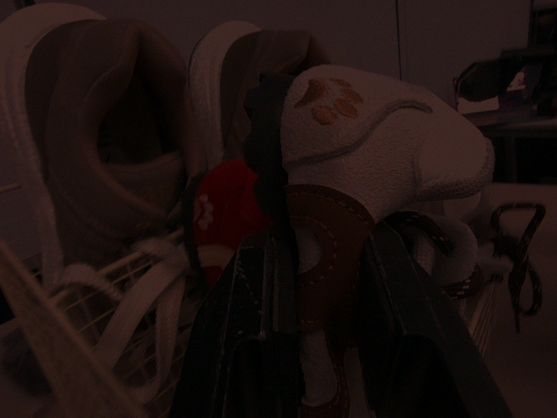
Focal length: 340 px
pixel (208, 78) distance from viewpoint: 24.1 cm
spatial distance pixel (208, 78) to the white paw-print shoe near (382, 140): 19.4 cm
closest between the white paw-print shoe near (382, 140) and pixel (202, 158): the white paw-print shoe near (382, 140)
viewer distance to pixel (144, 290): 14.8 cm
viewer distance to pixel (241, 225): 13.9 cm
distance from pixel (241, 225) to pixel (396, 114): 7.9 cm
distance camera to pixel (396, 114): 8.1 cm
